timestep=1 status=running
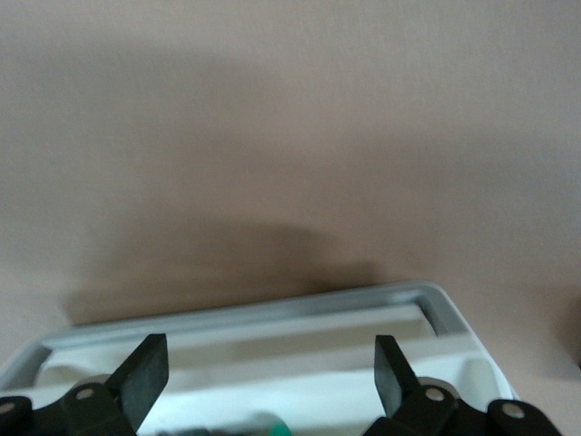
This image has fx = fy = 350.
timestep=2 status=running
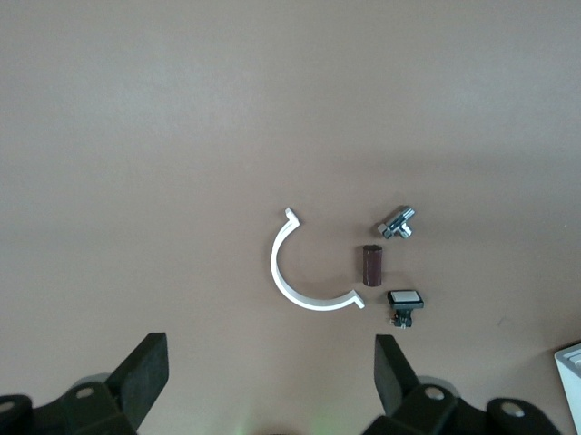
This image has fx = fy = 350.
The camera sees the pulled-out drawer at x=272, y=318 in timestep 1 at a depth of 231 mm.
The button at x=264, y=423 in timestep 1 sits 221 mm from the camera.
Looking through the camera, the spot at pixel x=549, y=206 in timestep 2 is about 543 mm away.
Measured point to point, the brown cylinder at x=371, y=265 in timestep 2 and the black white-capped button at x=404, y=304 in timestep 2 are 84 mm apart.
